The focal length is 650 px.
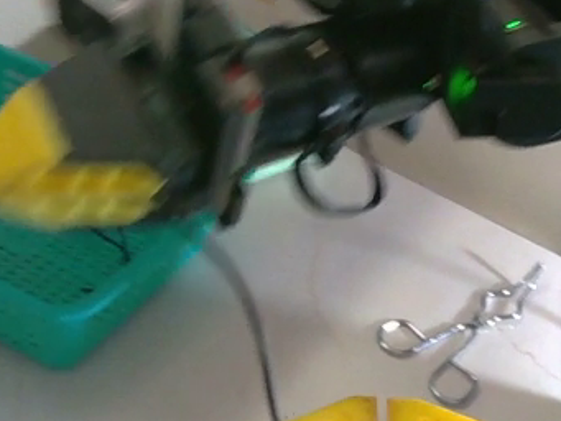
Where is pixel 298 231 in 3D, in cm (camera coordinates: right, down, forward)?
(2.2, 2.2, 71.8)

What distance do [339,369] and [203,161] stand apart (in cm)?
37.1

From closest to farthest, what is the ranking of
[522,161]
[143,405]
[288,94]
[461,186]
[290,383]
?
[288,94] < [143,405] < [290,383] < [522,161] < [461,186]

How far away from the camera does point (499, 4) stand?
0.29m

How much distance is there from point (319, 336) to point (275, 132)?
36.7 centimetres

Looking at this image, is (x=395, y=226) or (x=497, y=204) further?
(x=497, y=204)

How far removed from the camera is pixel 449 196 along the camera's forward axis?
2.977 feet

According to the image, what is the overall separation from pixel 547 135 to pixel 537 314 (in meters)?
0.44

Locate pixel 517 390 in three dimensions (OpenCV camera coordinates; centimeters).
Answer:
(22.0, 16.8, 58.0)

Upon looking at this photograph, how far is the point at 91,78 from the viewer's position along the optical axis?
0.25 meters

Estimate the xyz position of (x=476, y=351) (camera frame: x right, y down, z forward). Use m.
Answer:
(0.190, 0.137, 0.612)

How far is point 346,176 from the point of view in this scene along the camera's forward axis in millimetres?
821

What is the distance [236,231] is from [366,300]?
158 millimetres

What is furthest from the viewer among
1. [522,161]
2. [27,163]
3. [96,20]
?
[522,161]

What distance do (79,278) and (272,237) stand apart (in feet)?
0.64

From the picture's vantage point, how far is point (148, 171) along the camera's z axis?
23.8 cm

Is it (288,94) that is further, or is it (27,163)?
(288,94)

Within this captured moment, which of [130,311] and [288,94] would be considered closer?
[288,94]

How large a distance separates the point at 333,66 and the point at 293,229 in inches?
17.83

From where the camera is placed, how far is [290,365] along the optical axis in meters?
0.57

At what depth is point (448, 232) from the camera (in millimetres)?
762

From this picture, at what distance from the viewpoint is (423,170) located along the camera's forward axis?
0.92m

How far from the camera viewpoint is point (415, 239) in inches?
29.12
